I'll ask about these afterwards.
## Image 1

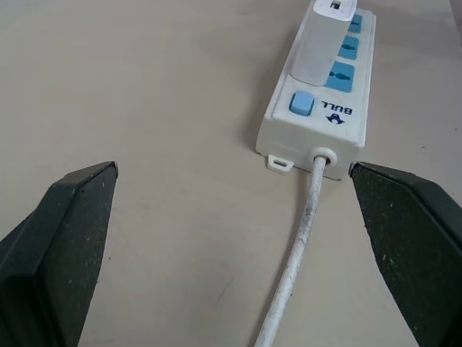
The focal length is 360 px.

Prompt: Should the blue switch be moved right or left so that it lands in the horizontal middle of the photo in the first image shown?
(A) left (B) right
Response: A

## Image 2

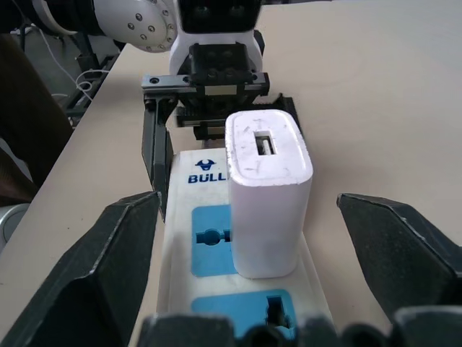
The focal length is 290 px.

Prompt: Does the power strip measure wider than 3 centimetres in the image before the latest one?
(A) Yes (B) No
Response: A

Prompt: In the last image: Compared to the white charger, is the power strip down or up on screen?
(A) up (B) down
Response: B

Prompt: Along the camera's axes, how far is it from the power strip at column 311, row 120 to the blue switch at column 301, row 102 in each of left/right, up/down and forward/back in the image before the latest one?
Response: Left 0.4 centimetres / up 1.1 centimetres / forward 0.5 centimetres

